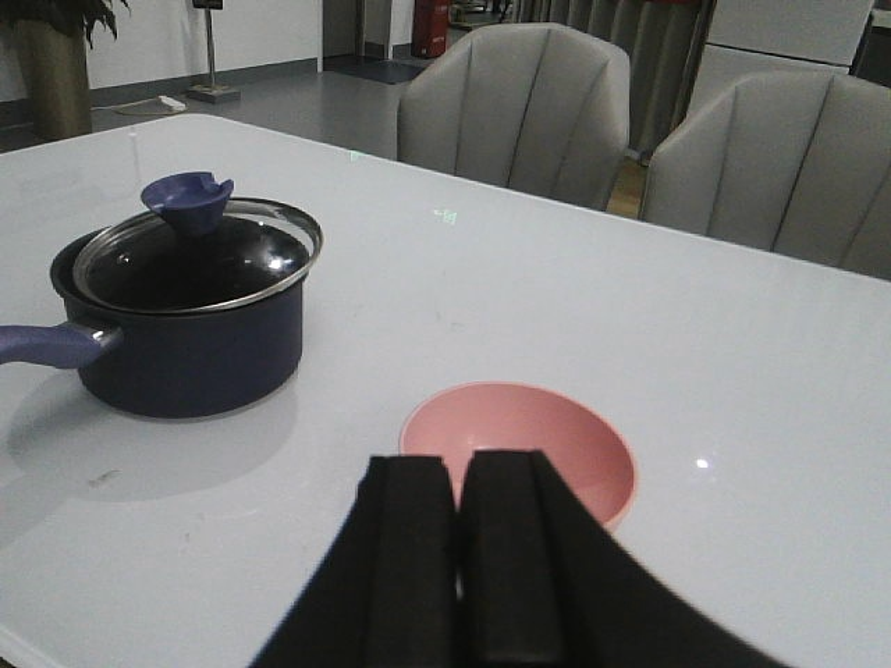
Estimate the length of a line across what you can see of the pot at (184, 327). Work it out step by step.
True size ≈ 15.0 cm
Edges: (124, 409), (205, 201)
Apparent size = √((205 - 124)² + (409 - 201)²) = 223 px
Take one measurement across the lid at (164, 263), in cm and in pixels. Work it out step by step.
True size ≈ 17.0 cm
Edges: (78, 288), (313, 221)
Apparent size = √((313 - 78)² + (288 - 221)²) = 244 px
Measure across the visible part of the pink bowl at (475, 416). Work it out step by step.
True size ≈ 13.5 cm
Edges: (404, 425), (635, 469)
Apparent size = √((635 - 404)² + (469 - 425)²) = 235 px
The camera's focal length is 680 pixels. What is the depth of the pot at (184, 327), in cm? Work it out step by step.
Distance = focal length · true size / apparent size = 680 · 15.0 / 223 = 45.7 cm
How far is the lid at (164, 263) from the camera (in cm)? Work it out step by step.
Distance = focal length · true size / apparent size = 680 · 17.0 / 244 = 47.4 cm
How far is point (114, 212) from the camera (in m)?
0.776
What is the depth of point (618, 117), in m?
1.275
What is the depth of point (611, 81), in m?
1.310
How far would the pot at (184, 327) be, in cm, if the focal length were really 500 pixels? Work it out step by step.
Distance = focal length · true size / apparent size = 500 · 15.0 / 223 = 33.6 cm
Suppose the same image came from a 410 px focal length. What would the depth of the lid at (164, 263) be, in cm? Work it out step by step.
Distance = focal length · true size / apparent size = 410 · 17.0 / 244 = 28.6 cm
